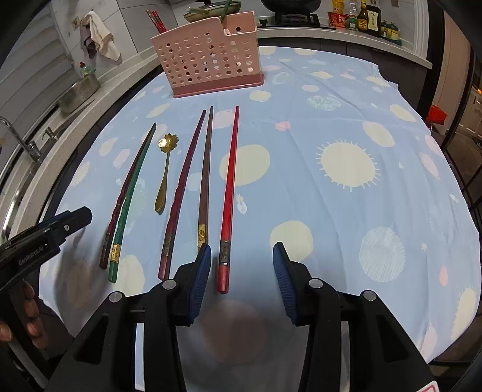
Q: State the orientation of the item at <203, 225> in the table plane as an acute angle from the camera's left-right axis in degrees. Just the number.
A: 89
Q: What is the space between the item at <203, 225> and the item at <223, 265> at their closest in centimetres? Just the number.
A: 1.1
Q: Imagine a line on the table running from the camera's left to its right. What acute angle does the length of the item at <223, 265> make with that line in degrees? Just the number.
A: 86
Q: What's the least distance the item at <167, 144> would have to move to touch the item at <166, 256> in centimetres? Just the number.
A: 1.0
